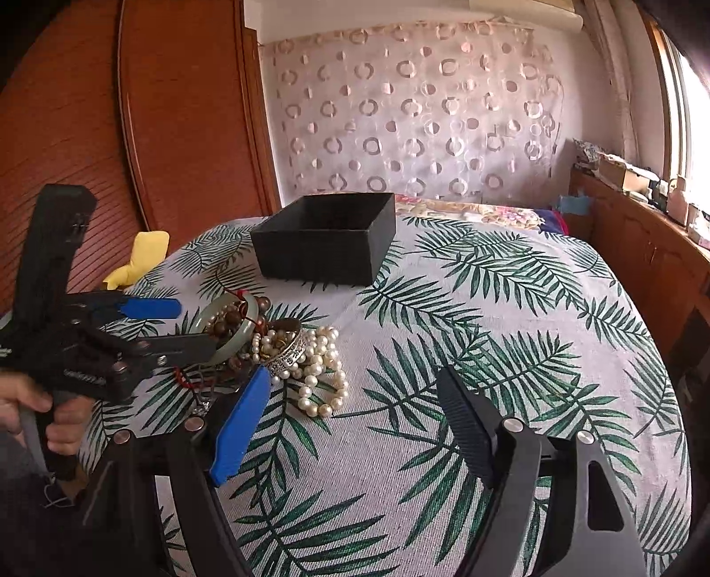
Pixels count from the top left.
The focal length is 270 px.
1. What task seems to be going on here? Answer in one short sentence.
Someone seems to be using hand-held grippers to pick up jewelry, perhaps to put it in the black box.
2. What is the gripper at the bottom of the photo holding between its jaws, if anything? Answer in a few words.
Nothing, its jaws are open
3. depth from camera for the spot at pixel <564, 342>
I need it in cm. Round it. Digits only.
17
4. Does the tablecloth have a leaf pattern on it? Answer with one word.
Yes
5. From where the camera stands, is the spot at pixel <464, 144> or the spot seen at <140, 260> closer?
spot seen at <140, 260>
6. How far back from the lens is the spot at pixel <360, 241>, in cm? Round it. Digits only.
23
